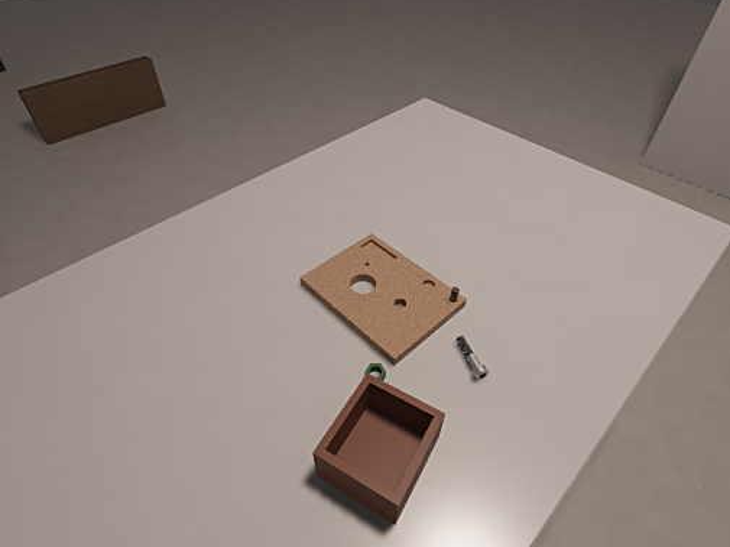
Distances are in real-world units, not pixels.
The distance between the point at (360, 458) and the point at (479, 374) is 147 mm.
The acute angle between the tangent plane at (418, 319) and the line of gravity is 90°.
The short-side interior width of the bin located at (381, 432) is 65 mm.
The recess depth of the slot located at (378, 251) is 5 mm.
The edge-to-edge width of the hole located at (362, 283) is 32 mm.
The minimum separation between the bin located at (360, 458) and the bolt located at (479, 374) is 75 mm.
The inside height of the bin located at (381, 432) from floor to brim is 40 mm.
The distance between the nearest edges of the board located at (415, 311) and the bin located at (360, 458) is 47 mm.
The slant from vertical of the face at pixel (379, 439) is 90°.
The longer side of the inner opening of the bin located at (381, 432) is 73 mm.
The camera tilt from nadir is 44°.
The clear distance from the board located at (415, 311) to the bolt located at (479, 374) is 26 mm.
